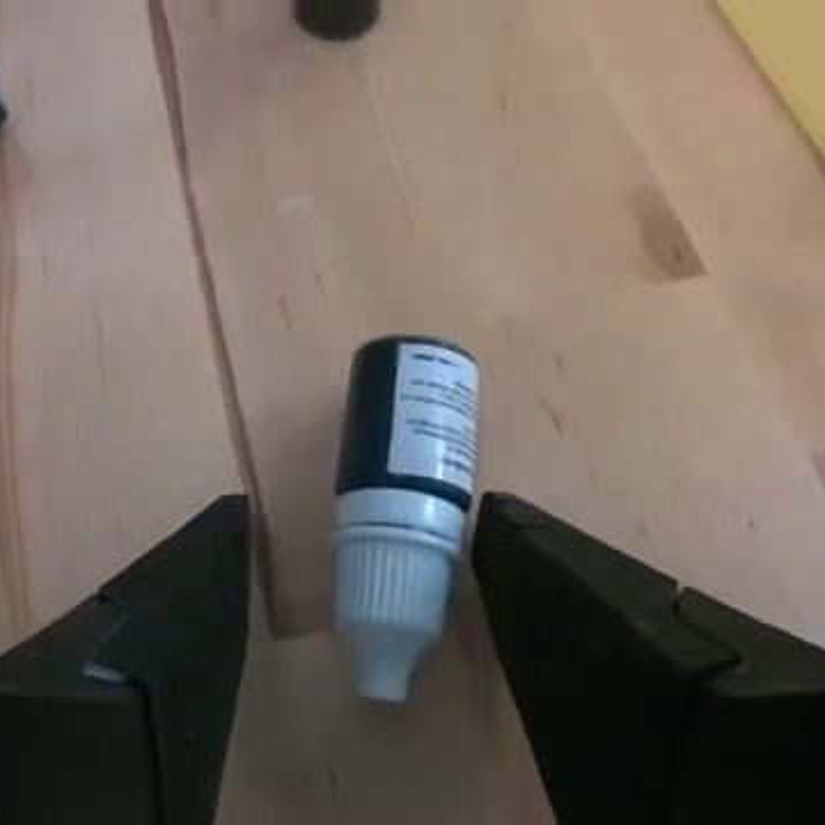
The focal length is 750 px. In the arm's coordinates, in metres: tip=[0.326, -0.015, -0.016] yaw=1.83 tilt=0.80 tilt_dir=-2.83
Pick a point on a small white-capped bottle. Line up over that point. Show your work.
Small white-capped bottle: pixel (409, 443)
Going straight down, the gripper lands at: (380, 533)
Gap right in the picture ~ 0.004 m
Gap up in the picture ~ 0.008 m
Picture right, in the arm's axes = (cos(yaw), sin(yaw)) = (cos(1.83), sin(1.83)) = (-0.256, 0.967)
Picture up, in the arm's axes = (-sin(yaw), cos(yaw)) = (-0.967, -0.256)
Move = gap right * picture right + gap up * picture up = 0.004 * (-0.256, 0.967) + 0.008 * (-0.967, -0.256) = (-0.009, 0.002) m
Goal = tip + move = (0.326, -0.015) + (-0.009, 0.002) = (0.317, -0.013) m
Length of the move = sqrt((-0.009)**2 + 0.002**2) = 0.009 m
Lined up already (within 0.02 m)? 0.009 < 0.02, so yes
